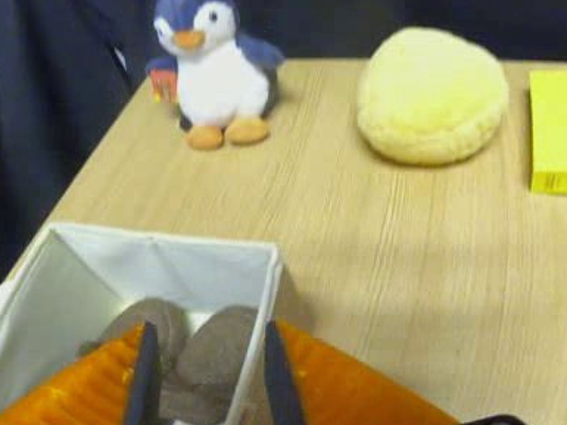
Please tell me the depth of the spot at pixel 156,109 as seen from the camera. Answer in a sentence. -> The spot at pixel 156,109 sits 68.0 cm from the camera.
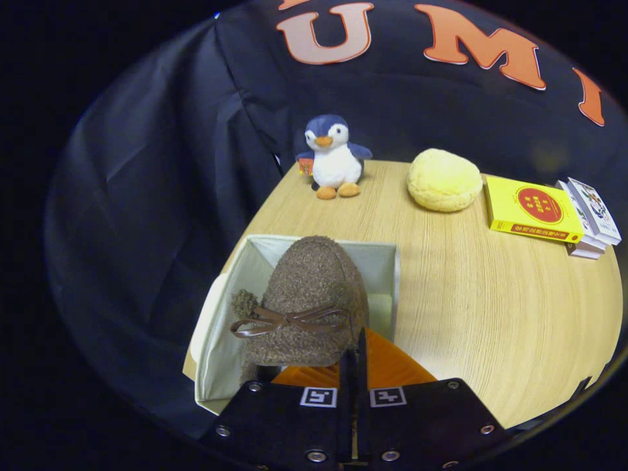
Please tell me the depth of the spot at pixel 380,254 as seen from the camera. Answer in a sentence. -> The spot at pixel 380,254 sits 21.9 cm from the camera.
